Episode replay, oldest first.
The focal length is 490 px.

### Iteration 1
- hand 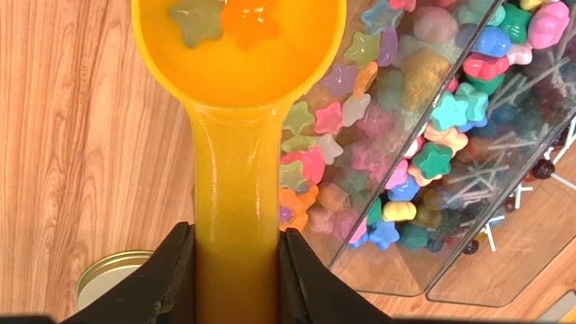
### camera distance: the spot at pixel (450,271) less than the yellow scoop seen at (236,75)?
Nope.

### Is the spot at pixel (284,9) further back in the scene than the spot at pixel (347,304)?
Yep.


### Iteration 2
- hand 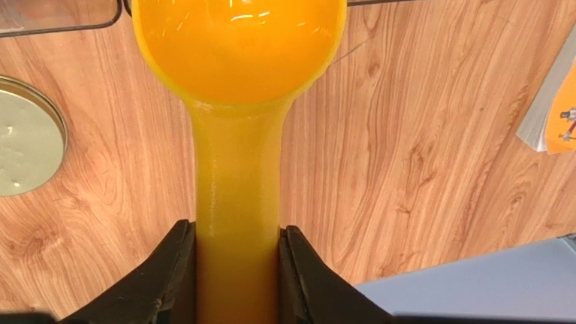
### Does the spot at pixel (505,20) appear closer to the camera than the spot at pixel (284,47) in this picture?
Nope.

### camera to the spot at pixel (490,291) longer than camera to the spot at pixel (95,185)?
Yep.

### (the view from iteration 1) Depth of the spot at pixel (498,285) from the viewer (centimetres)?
Looks like 45.5 centimeters.

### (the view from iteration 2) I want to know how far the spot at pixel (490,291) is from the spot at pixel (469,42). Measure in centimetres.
They're about 36.4 centimeters apart.


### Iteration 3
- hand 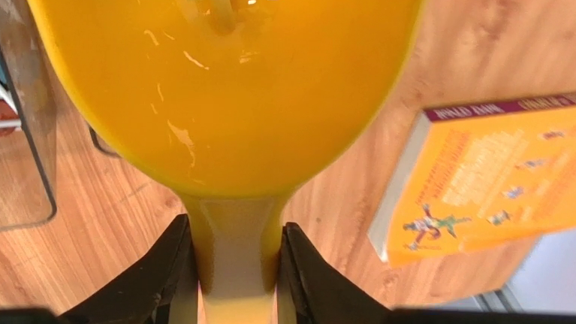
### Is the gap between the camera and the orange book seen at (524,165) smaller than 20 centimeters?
Nope.

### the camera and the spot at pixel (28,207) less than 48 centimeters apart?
Yep.

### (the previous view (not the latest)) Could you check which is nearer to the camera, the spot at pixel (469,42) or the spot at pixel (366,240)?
The spot at pixel (469,42) is closer to the camera.

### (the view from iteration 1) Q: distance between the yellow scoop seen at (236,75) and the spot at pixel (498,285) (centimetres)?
42.2 centimeters

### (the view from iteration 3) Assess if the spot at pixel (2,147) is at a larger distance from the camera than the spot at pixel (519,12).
Nope.

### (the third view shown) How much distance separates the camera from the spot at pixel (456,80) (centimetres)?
Close to 29.4 centimeters.

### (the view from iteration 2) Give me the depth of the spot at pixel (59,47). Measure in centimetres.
It's about 26.0 centimeters away.

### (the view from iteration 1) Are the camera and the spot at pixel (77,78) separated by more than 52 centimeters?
Nope.

